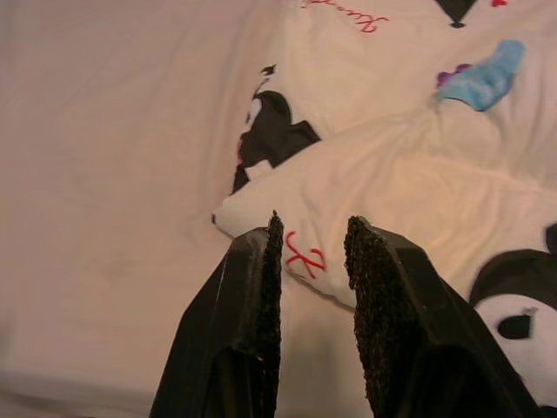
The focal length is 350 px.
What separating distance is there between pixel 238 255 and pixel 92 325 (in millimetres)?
375

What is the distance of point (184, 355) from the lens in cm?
6.2

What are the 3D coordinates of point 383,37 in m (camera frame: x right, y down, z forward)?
(0.144, -0.238, 0.494)

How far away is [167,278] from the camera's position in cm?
39.4

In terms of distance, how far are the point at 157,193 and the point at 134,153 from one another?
0.278 ft

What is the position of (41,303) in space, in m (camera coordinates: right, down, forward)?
(-0.272, 0.110, 0.397)

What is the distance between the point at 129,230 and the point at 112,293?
0.079m

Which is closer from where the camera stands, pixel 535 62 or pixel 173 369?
pixel 173 369

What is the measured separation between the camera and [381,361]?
7.6 centimetres

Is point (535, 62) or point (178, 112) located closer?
point (535, 62)

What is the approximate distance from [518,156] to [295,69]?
0.942ft

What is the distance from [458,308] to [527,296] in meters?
0.233

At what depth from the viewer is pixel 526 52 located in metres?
0.319

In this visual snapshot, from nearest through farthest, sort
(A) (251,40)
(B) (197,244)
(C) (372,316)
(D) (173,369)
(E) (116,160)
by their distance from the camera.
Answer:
(D) (173,369)
(C) (372,316)
(B) (197,244)
(E) (116,160)
(A) (251,40)

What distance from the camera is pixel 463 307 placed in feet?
0.214

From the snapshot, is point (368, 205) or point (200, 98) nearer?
point (368, 205)

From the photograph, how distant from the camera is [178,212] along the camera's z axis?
438 mm

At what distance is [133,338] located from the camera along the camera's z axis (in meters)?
0.366

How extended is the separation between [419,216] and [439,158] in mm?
65

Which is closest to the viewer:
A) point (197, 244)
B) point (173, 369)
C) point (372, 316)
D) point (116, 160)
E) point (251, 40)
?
point (173, 369)

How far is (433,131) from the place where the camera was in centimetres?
33.5

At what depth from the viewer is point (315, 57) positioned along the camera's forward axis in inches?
18.95

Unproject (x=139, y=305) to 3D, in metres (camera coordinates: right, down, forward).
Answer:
(-0.154, 0.108, 0.382)
